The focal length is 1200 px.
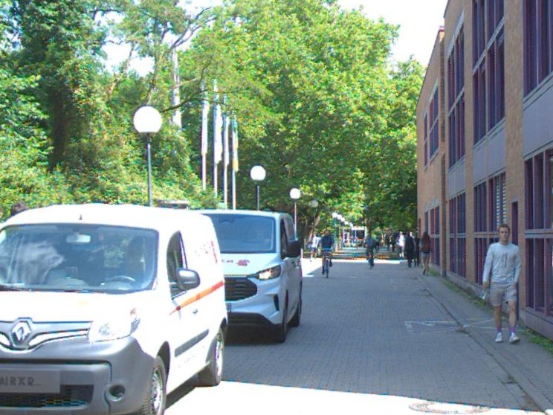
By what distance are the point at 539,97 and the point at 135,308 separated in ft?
33.5

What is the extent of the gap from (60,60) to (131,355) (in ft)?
115

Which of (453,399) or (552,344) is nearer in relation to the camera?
(453,399)

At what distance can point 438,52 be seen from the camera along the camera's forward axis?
156ft

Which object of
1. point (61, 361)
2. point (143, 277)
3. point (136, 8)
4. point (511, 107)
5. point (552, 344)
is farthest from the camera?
point (136, 8)

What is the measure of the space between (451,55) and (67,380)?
32.1 m

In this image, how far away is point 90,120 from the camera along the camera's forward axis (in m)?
42.2

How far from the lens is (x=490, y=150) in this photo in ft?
86.7

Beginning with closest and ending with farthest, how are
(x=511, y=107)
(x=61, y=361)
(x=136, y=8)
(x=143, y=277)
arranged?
1. (x=61, y=361)
2. (x=143, y=277)
3. (x=511, y=107)
4. (x=136, y=8)

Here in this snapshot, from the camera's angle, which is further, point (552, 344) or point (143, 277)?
point (552, 344)

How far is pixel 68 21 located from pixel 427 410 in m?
26.0

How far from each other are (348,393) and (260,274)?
211 inches

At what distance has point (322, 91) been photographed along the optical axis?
3161 inches

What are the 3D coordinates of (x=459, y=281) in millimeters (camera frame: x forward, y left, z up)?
(37165, -5695, -2200)

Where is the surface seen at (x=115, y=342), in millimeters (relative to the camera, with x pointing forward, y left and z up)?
(9298, 1196, -973)

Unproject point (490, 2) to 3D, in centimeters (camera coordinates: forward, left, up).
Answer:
(2687, -482, 442)

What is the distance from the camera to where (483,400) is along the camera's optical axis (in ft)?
39.1

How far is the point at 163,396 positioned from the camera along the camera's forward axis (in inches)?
396

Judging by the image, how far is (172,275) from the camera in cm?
1048

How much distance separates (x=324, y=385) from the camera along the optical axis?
43.3 ft

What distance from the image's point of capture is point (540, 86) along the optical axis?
1828cm

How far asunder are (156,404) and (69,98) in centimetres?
3585
